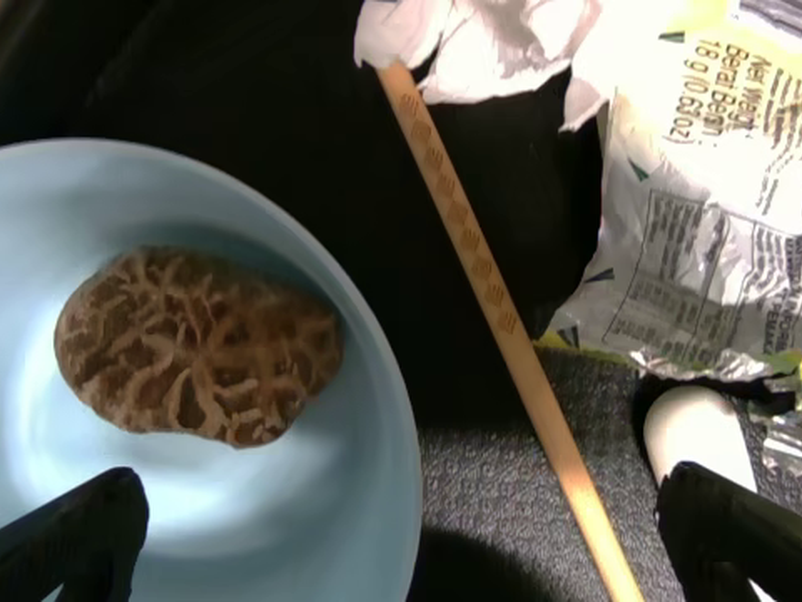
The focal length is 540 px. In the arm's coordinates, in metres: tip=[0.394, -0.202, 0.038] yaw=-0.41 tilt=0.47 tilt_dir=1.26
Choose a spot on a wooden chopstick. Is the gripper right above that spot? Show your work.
Wooden chopstick: pixel (408, 107)
Where the gripper would land: (408, 434)
Offset right in the image ≈ -0.001 m
Offset up in the image ≈ 0.082 m
Image right, in the arm's axes = (cos(yaw), sin(yaw)) = (cos(-0.41), sin(-0.41)) = (0.917, -0.399)
Image up, in the arm's axes = (-sin(yaw), cos(yaw)) = (0.399, 0.917)
Move = offset right · image right + offset up · image up = -0.001 · (0.917, -0.399) + 0.082 · (0.399, 0.917) = (0.032, 0.076) m
Target = tip + move = (0.394, -0.202) + (0.032, 0.076) = (0.426, -0.126) m
Distance to move = √(0.032² + 0.076²) = 0.082 m
Lined up (within 0.02 m)? 0.082 ≥ 0.02, so no
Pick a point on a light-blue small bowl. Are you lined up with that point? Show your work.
Light-blue small bowl: pixel (286, 519)
Where the gripper would land: (408, 434)
Offset right in the image ≈ -0.032 m
Offset up in the image ≈ -0.022 m
Image right, in the arm's axes = (cos(yaw), sin(yaw)) = (cos(-0.41), sin(-0.41)) = (0.917, -0.399)
Image up, in the arm's axes = (-sin(yaw), cos(yaw)) = (0.399, 0.917)
Move = offset right · image right + offset up · image up = -0.032 · (0.917, -0.399) + (-0.022) · (0.399, 0.917) = (-0.038, -0.007) m
Target = tip + move = (0.394, -0.202) + (-0.038, -0.007) = (0.356, -0.209) m
Distance to move = √((-0.038)² + (-0.007)²) = 0.039 m
Lined up (within 0.02 m)? 0.039 ≥ 0.02, so no
